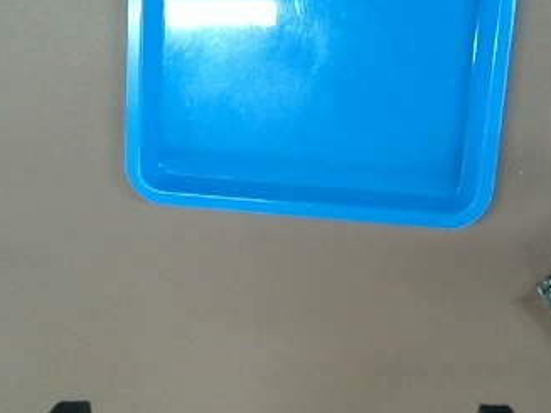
Input: Report the depth value at the spot at pixel (x=347, y=36).
A. 2137 mm B. 586 mm C. 1120 mm
Output: B
Input: depth from camera for the spot at pixel (x=187, y=118)
A. 619 mm B. 1250 mm
Output: A
Input: Estimate how far from the lens the spot at pixel (x=241, y=204) is.
A. 605 mm B. 297 mm
Output: A
Input: How far apart, point to point, are the spot at pixel (x=241, y=204) and the spot at pixel (x=5, y=166)?
A. 109 mm B. 51 mm C. 513 mm D. 237 mm
Output: D
Input: How far away from the viewer does the spot at pixel (x=83, y=110) sit?
A. 630 mm B. 2145 mm C. 1163 mm D. 3959 mm
Output: A
Input: Which one is closer up, the spot at pixel (x=502, y=29) or the spot at pixel (x=5, y=166)?
A. the spot at pixel (x=502, y=29) B. the spot at pixel (x=5, y=166)
Output: A
Input: What's the camera's distance to the spot at pixel (x=85, y=169)?
A. 642 mm B. 954 mm C. 1418 mm D. 2107 mm
Output: A
Input: Straight-line distance, the spot at pixel (x=83, y=110) to the spot at pixel (x=187, y=118)?
A. 100 mm B. 48 mm
Output: A
